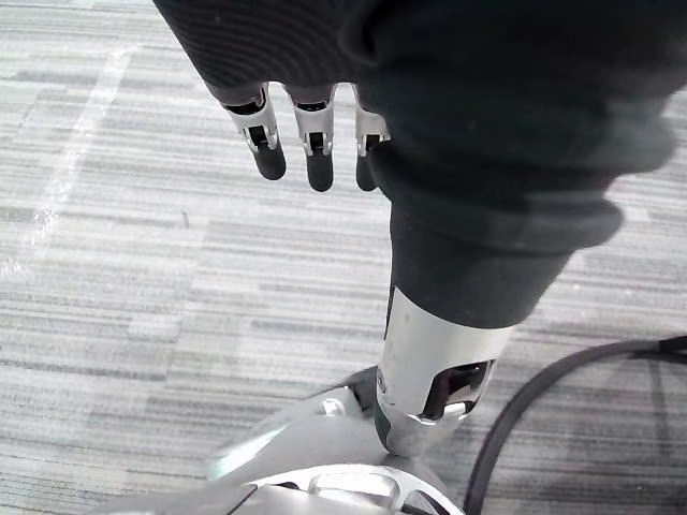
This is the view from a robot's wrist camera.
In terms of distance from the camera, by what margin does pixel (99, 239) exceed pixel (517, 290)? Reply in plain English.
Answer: It's 20.6 inches farther away.
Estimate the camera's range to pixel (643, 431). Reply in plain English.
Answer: Its depth is about 20.3 inches.
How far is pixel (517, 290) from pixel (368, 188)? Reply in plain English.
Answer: roughly 3.4 inches
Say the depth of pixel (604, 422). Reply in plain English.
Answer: 20.4 inches.
